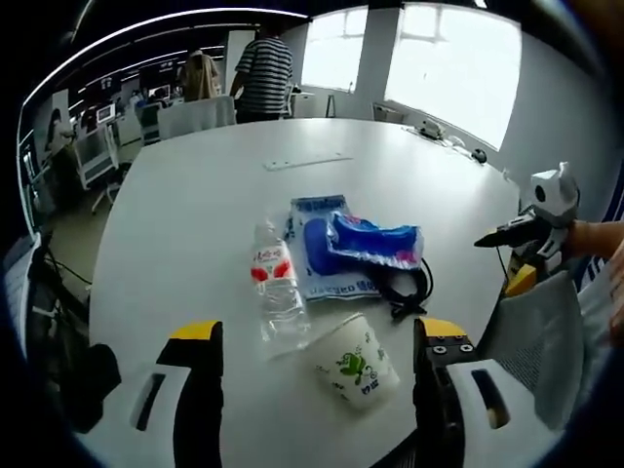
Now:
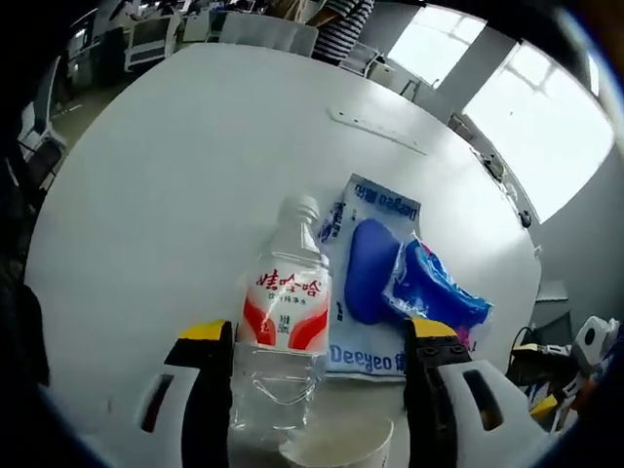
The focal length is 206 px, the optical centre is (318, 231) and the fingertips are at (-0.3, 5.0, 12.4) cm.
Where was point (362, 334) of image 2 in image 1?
[328, 279]
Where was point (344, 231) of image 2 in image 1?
[298, 232]
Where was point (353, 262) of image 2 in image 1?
[308, 245]
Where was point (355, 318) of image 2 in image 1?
[321, 273]
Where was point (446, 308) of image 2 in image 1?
[379, 243]
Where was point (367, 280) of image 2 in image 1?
[319, 250]
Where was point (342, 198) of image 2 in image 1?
[290, 215]
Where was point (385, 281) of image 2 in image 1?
[330, 246]
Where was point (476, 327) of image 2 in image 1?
[415, 246]
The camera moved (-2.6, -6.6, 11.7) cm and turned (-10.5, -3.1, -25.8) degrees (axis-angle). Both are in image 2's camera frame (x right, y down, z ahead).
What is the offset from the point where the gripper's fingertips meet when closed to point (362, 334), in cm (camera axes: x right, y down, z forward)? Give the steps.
Same point in image 1: (328, 279)
Lens distortion: too large to triangulate
Depth by eye ≈ 15.1 cm
Right of the camera ≈ 3.6 cm
Down from the camera ≈ 8.5 cm
From the fingertips = (right, down, depth) − fingertips = (3.6, 8.5, 15.1) − (-0.3, 5.0, 12.4) = (3.9, 3.5, 2.7) cm
Is that point where the fingertips would close? no
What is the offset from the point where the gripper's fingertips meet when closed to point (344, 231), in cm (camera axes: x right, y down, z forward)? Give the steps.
Same point in image 1: (298, 232)
Lens distortion: small
Without the rotation = (298, 232) rotated by (10.5, 3.1, 25.8) degrees = (319, 189)
Parallax in y = 189 − 231 = -42 px
Pixels from centre = 189 − 231 = -42 px
Depth = (focal length × move down − pixels from centre × move ahead) / parallax = (206 × (-6.6) − (-42) × 11.7) / (-42) = (-1359.6 − (-491.4)) / (-42) = -868.2 / (-42) = 20.7 cm
Right of the camera = (x − centre x) × depth / focal length = (344 − 318) × 20.7 / 206 = 2.6 cm
Down from the camera = (y − centre y) × depth / focal length = (231 − 231) × 20.7 / 206 = 0.0 cm
From the fingertips = (right, down, depth) − fingertips = (2.6, 0.0, 20.7) − (-0.3, 5.0, 12.4) = (2.9, -5.0, 8.3) cm
Is that point where the fingertips would close? no
